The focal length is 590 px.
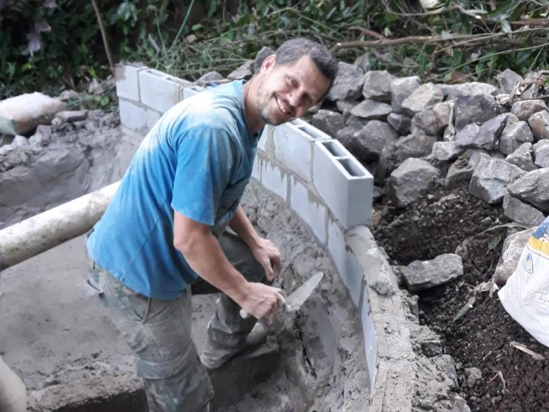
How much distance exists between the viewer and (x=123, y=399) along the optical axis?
2.99 m

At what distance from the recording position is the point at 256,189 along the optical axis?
389 centimetres

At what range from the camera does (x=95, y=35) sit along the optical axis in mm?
6297

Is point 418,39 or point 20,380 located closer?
point 20,380

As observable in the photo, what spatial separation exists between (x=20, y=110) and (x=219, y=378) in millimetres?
3532

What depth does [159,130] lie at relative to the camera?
2.12 metres

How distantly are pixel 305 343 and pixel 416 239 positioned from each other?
769mm

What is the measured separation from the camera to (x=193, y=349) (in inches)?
98.2

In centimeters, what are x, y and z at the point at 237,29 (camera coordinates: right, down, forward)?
(-34, -159, 530)

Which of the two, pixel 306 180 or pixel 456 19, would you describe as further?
pixel 456 19

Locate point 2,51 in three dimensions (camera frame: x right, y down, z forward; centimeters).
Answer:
(-290, -165, 623)

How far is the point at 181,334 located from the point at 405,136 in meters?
2.03

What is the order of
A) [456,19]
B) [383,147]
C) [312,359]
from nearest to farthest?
[312,359]
[383,147]
[456,19]

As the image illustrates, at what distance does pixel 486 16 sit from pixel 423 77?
0.56 meters

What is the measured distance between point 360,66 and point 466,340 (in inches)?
101

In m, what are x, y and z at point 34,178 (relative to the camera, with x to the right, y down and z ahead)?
(-2.05, -0.24, 5.00)

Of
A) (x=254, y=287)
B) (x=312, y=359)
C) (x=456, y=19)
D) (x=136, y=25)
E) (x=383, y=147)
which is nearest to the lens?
(x=254, y=287)

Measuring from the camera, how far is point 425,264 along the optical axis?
2.72 meters

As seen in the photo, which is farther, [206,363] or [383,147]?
[383,147]

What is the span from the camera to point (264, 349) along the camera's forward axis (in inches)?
121

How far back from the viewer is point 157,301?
234 centimetres

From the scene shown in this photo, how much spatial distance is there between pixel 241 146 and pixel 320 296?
111 centimetres

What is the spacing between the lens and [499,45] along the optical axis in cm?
402
